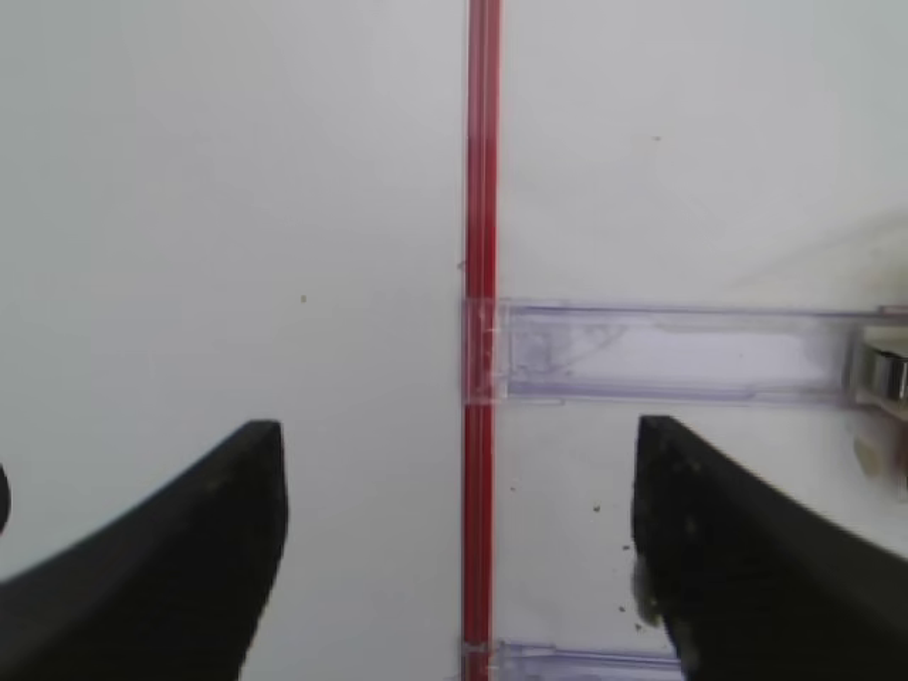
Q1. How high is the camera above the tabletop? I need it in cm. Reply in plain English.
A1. The camera is 24.6 centimeters above the tabletop.

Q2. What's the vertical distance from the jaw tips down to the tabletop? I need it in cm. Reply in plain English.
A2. To bring its tips level with the tabletop, the hand must descend 13.4 centimeters.

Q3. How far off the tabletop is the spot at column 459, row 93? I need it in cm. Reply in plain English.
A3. Relative to the tabletop, the height of the spot at column 459, row 93 is 0.0 centimeters.

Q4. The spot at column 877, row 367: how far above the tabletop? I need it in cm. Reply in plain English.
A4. Measured up from the tabletop, the spot at column 877, row 367 is at 1.9 centimeters.

